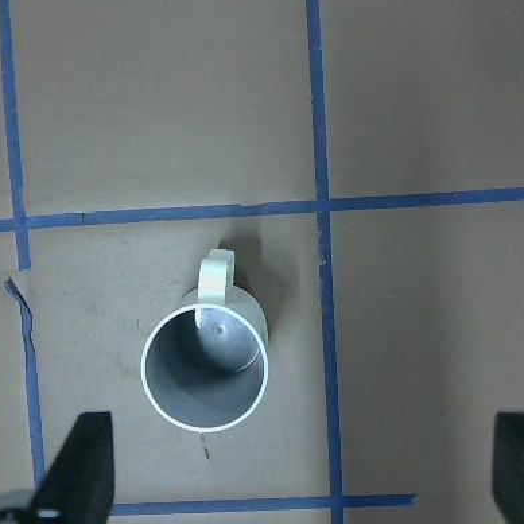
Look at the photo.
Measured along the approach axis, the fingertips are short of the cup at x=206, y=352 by 33 cm.
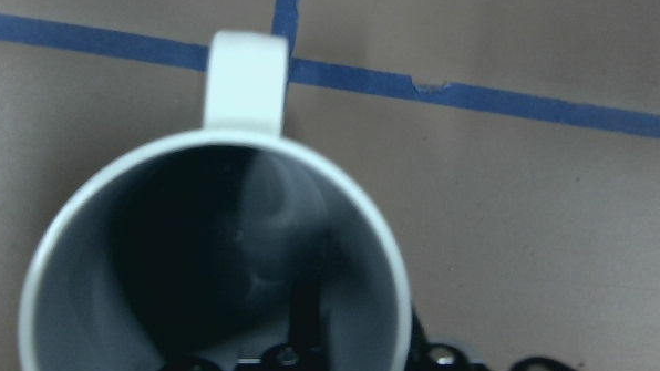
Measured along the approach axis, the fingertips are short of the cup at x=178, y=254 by 4 cm.
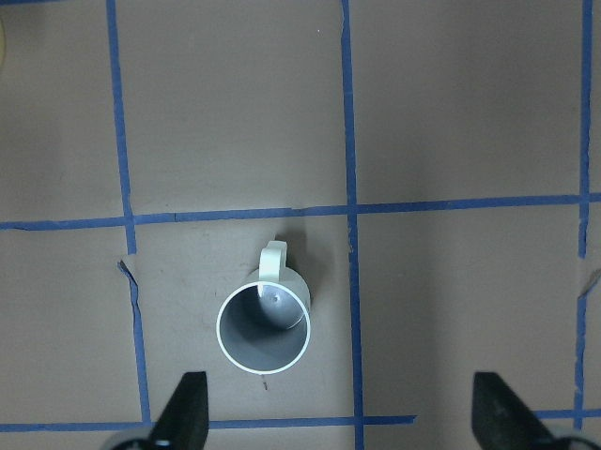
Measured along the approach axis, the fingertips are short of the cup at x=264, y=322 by 30 cm.
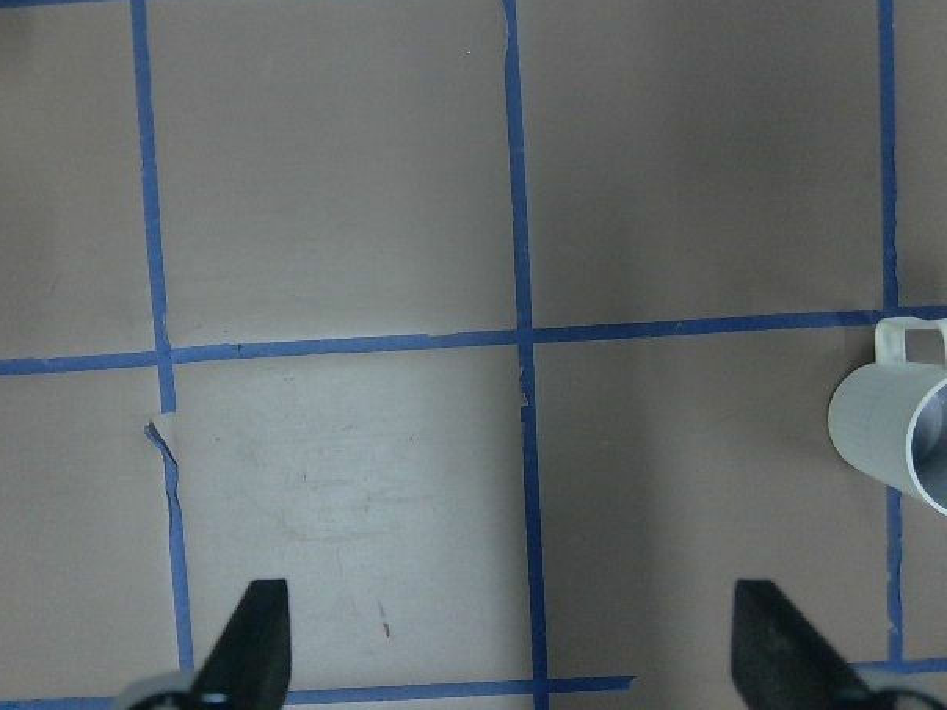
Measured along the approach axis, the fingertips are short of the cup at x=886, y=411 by 25 cm.
